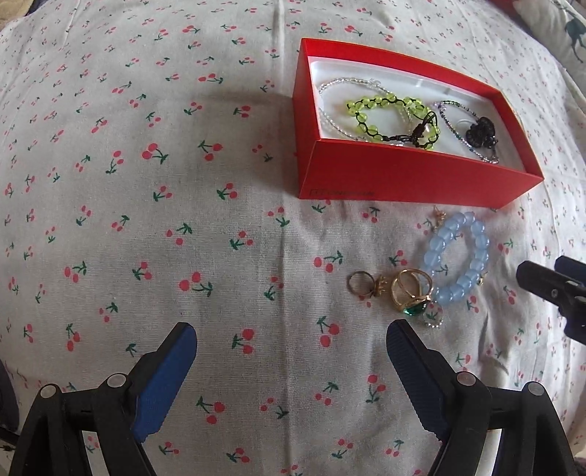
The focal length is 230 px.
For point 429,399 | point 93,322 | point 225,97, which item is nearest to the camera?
point 429,399

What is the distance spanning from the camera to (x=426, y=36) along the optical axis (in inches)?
9.37

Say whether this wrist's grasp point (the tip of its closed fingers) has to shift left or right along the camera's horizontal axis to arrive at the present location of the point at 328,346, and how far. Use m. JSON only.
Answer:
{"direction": "right", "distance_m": 0.020}

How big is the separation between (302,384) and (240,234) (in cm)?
9.0

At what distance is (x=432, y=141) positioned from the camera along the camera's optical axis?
14.3 centimetres

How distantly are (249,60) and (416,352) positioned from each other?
229 millimetres

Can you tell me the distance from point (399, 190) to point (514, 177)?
3.50 inches

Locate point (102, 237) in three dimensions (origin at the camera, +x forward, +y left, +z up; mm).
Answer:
(136, 118, 6)

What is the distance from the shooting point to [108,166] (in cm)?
14.5

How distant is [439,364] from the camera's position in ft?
0.242

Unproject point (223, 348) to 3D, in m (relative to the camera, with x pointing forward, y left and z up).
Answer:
(0.134, 0.037, -0.055)

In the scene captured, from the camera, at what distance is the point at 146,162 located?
0.149m

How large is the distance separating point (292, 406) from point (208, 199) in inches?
4.95

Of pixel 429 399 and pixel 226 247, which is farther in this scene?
pixel 226 247

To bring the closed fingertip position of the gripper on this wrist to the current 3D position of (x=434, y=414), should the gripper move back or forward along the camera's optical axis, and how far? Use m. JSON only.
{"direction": "back", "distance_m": 0.070}

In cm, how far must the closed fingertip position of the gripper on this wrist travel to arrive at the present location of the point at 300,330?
1.7

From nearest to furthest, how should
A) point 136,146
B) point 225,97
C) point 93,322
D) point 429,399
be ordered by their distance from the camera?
1. point 429,399
2. point 93,322
3. point 136,146
4. point 225,97

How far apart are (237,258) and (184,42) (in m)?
0.209

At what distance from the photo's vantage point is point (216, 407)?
0.123m

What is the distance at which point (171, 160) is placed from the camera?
0.151m

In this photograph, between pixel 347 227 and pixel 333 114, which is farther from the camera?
pixel 347 227

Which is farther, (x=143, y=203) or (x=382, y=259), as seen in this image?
(x=382, y=259)

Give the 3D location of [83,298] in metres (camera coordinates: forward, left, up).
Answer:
(0.127, 0.129, -0.032)

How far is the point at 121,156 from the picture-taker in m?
0.147

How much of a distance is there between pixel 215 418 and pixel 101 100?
0.248m

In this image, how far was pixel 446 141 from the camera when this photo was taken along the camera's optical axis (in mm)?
153

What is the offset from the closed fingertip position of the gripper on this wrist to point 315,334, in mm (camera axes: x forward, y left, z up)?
(13, -12, -13)
